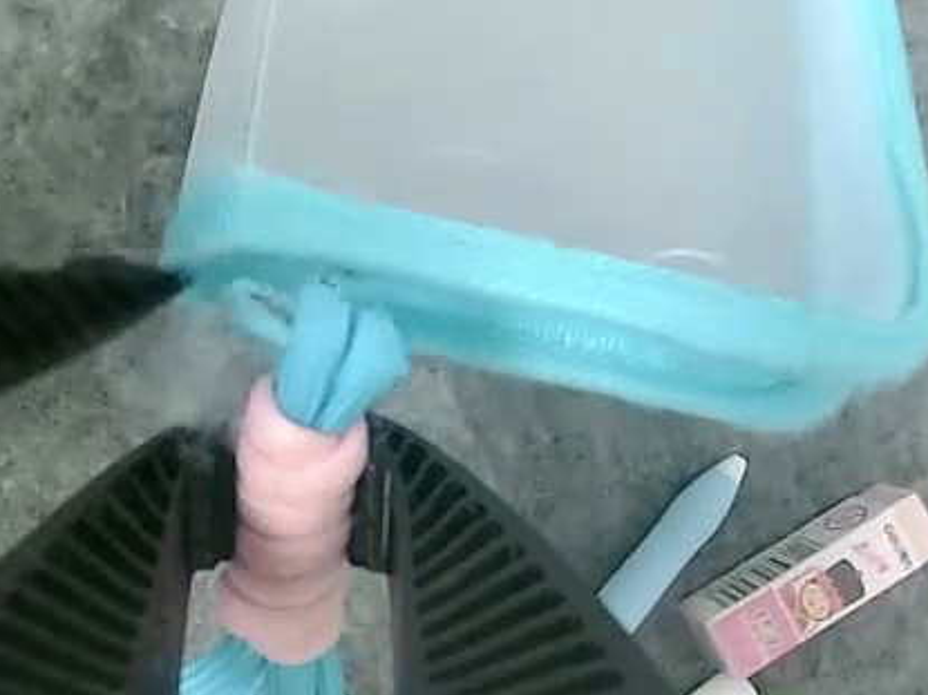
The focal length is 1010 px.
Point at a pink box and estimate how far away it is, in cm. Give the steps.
Position in the image: (815, 575)
Endpoints: (709, 643), (924, 506)
Apparent size = sqrt((924 - 709)^2 + (643 - 506)^2) = 255 px
Physical size: about 5.9 cm
Depth = focal length * physical size / apparent size = 1010 * 5.9 / 255 = 23.4 cm
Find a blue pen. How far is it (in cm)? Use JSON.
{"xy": [674, 550], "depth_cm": 23.5}
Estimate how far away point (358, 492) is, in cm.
12.0
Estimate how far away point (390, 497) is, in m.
0.12
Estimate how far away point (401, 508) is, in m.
0.11
